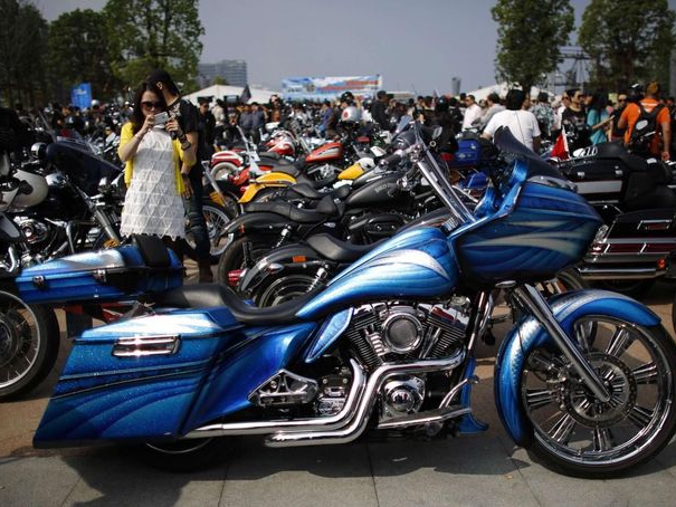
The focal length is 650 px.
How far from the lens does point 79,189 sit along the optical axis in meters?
6.01

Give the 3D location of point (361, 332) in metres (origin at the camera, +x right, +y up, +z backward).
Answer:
(0.10, -0.34, -2.81)

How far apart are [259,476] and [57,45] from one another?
76.0 meters

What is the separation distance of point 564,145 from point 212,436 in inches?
269

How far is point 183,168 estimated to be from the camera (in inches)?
190

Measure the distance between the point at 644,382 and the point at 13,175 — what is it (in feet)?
17.6

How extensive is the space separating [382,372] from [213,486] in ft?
3.09

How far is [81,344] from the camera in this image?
8.99ft

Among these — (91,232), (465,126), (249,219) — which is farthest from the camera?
(465,126)

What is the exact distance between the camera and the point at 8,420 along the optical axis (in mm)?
3638

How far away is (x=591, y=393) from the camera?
2.87 m

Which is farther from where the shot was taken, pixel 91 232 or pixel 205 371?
pixel 91 232

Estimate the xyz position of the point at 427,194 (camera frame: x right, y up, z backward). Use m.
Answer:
(0.78, 0.51, -5.70)

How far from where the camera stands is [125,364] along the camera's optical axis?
2731 millimetres

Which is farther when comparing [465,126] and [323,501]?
[465,126]

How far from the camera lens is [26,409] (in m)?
3.75

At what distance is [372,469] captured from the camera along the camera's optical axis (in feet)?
9.91

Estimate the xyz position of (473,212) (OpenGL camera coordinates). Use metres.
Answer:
(0.61, 0.18, -2.93)

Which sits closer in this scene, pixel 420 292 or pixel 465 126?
pixel 420 292

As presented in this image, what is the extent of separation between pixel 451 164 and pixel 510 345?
339 cm

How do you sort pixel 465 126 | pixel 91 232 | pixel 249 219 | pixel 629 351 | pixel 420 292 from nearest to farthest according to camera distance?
1. pixel 420 292
2. pixel 629 351
3. pixel 249 219
4. pixel 91 232
5. pixel 465 126

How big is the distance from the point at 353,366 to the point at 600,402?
1.10 meters

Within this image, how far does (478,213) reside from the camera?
2.83 meters
